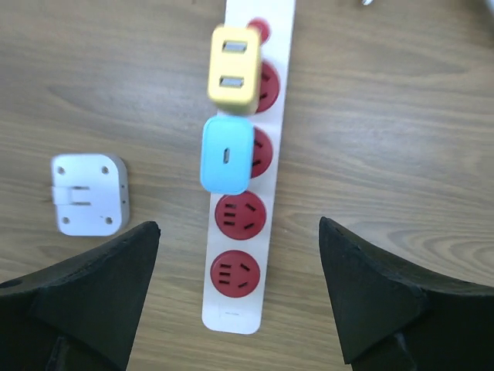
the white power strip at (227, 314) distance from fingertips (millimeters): 112
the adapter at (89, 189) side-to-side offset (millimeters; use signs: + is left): 118
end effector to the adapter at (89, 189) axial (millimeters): 70
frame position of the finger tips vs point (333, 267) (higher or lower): higher
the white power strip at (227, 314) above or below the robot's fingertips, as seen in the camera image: below
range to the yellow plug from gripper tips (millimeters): 77
